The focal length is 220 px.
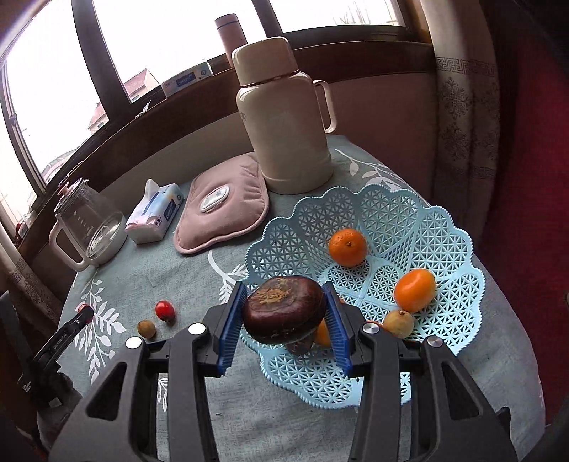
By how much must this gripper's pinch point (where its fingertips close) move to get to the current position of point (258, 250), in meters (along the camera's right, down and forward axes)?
(-0.025, -0.019, 0.088)

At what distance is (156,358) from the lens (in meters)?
0.06

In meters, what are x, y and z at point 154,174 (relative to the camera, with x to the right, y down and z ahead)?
(-0.353, -0.161, 0.513)

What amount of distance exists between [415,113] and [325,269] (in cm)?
69.2

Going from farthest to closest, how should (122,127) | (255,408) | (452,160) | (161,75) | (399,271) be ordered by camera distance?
(452,160), (122,127), (161,75), (399,271), (255,408)

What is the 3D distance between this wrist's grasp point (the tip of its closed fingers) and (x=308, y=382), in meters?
0.07

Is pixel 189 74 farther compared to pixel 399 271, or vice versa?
pixel 189 74

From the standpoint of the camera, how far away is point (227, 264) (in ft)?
0.91

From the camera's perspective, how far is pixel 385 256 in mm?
221

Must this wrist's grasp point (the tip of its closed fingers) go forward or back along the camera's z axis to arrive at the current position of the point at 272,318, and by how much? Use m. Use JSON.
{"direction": "back", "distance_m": 0.039}

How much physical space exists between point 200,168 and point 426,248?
0.54m

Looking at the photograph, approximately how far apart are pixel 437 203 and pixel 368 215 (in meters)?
0.82

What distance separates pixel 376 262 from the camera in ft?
0.72

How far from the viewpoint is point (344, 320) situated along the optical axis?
0.08m

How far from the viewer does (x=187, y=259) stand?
30.6 centimetres

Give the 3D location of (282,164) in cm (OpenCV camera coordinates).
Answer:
(0.1, -10.4, 32.2)

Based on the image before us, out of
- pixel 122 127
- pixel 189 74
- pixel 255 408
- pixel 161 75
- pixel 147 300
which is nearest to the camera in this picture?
pixel 255 408

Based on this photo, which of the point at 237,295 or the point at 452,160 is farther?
the point at 452,160

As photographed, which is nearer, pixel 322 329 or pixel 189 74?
pixel 322 329

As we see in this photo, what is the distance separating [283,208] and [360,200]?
0.408ft

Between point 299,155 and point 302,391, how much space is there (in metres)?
0.29

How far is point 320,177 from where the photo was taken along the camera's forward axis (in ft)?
1.12

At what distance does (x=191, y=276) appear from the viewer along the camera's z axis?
0.938 feet

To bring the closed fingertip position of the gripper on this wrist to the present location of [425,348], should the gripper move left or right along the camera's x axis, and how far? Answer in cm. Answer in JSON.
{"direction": "right", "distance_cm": 5.2}

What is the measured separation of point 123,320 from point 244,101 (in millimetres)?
380

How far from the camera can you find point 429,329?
14.3cm

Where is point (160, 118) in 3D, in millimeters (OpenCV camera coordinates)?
(-304, -285, 427)
